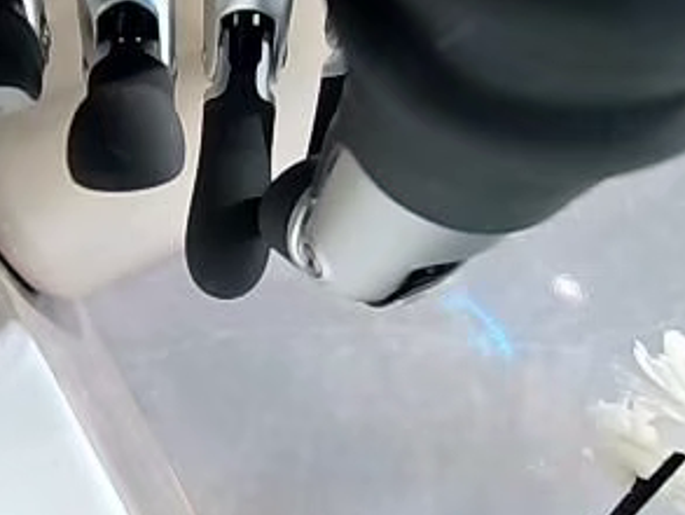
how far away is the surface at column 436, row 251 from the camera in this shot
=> ~9.7 centimeters.
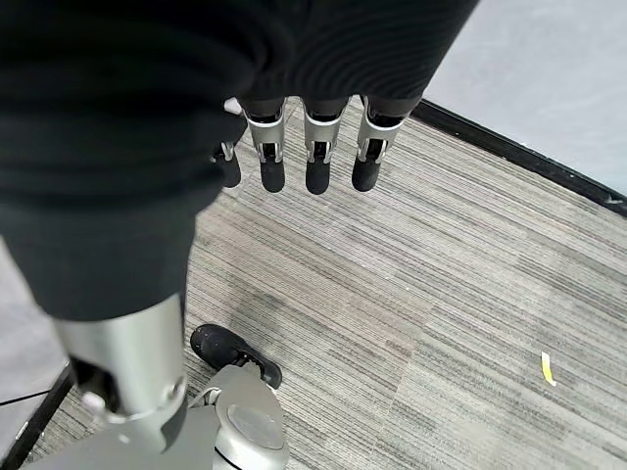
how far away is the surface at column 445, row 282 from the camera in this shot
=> ~63.0 centimeters.
